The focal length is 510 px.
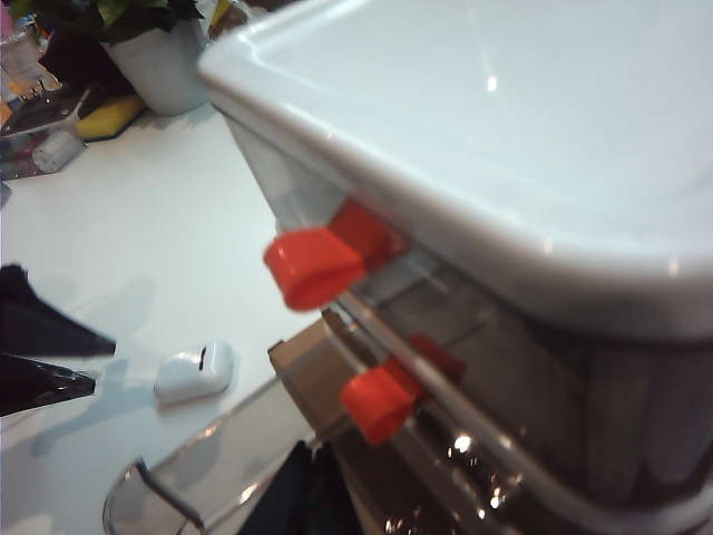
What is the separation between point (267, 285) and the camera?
1.489 ft

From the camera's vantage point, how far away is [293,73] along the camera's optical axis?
106 millimetres

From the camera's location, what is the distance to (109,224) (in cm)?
62.3

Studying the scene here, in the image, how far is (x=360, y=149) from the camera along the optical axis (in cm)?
7.5

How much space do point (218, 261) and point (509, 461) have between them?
0.450 metres

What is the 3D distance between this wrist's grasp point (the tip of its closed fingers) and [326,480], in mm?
10

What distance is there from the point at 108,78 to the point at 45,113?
0.409 feet

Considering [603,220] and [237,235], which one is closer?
[603,220]

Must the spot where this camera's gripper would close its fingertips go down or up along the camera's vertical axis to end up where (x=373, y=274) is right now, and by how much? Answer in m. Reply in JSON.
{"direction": "up", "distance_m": 0.035}

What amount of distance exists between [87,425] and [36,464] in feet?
0.136

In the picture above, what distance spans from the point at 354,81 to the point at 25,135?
973mm

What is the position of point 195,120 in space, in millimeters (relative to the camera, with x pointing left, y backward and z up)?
(267, -811, 231)

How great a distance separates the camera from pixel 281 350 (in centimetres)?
26.4

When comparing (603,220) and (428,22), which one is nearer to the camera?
(603,220)

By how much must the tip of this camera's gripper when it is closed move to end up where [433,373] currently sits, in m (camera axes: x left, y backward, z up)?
(-0.023, -0.006, 0.015)

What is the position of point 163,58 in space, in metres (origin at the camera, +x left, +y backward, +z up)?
(0.309, -0.787, 0.320)

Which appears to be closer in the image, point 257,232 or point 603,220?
point 603,220

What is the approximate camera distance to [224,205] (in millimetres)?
584

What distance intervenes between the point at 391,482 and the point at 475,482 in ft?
0.226

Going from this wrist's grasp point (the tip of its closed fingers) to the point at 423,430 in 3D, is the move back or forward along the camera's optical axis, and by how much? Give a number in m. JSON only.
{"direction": "forward", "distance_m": 0.047}

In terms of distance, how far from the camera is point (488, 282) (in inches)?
2.26

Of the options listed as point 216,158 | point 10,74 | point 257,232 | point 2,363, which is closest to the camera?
point 2,363

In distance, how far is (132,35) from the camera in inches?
28.75

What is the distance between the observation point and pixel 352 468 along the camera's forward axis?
0.204 m

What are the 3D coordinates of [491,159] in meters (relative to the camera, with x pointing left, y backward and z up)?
(-0.016, -0.063, 0.013)

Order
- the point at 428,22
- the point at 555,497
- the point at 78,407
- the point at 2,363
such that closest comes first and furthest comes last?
the point at 555,497 < the point at 428,22 < the point at 2,363 < the point at 78,407

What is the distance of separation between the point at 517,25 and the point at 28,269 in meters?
0.652
